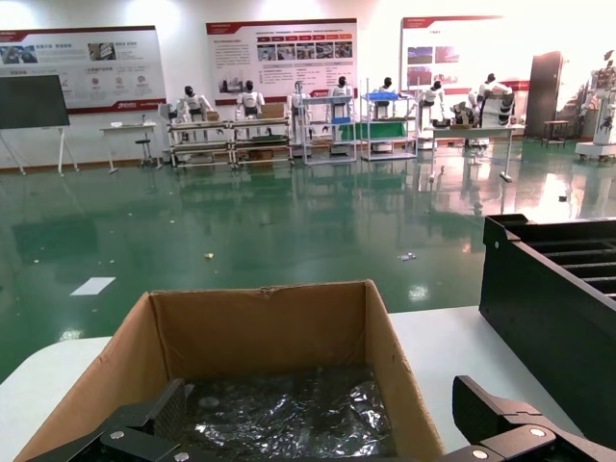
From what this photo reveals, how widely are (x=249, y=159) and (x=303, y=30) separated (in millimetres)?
2226

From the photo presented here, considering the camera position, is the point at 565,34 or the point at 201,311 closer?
the point at 201,311

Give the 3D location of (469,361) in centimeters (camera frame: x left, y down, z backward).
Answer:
(-22.0, 17.8, -50.5)

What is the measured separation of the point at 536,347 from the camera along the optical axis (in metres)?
0.461

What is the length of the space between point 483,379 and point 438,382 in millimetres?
57

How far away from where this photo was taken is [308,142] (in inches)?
244.92

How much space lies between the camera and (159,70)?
233.89 inches

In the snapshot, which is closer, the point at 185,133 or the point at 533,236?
the point at 533,236

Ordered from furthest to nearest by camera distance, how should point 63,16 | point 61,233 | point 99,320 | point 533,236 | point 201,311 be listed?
point 63,16
point 61,233
point 99,320
point 533,236
point 201,311

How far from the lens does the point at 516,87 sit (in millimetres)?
6302

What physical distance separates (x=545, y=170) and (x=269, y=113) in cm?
403.8

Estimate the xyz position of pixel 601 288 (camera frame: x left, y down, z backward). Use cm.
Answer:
(-34.8, 7.0, -44.0)

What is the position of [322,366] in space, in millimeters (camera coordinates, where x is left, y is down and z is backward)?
(-20, 154, -425)

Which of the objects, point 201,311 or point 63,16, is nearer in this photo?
point 201,311

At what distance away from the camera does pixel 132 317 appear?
35.0 cm

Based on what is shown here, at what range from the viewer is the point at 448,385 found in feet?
1.525

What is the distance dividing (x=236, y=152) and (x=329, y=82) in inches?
76.61

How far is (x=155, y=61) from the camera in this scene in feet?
19.346

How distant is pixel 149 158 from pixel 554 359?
6.675 meters

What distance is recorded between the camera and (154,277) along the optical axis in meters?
2.519

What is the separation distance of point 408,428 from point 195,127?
621.0 cm

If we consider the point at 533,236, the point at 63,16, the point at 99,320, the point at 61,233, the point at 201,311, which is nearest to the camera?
the point at 201,311

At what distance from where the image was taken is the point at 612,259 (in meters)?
0.508
